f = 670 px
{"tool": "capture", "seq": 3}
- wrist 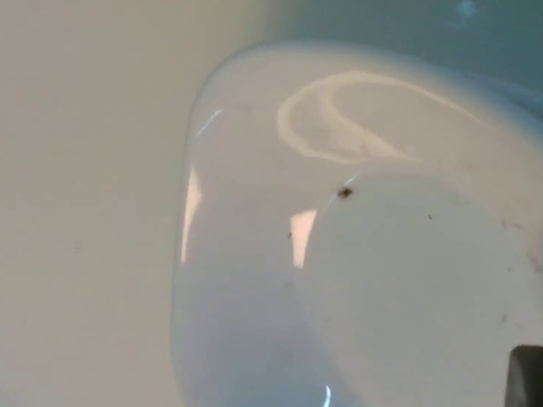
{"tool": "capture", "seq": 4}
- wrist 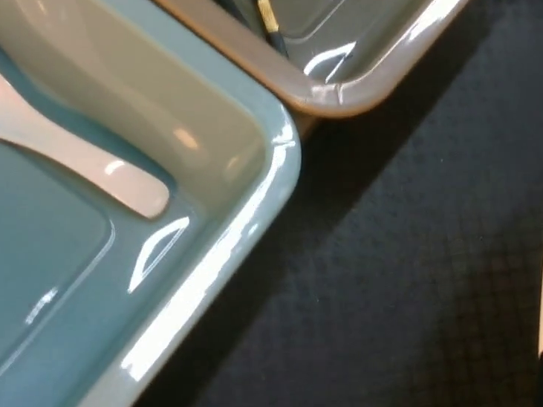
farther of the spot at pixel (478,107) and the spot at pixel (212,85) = The spot at pixel (478,107).
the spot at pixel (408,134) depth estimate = 37.1 centimeters.
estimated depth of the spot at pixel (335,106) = 28.6 centimeters.
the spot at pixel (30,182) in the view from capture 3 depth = 24.7 centimeters.
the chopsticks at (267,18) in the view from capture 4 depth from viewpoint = 38.8 centimeters.
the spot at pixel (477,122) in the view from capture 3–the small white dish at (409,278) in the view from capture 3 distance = 4.8 centimeters.
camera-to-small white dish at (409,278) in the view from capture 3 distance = 18.5 centimeters.
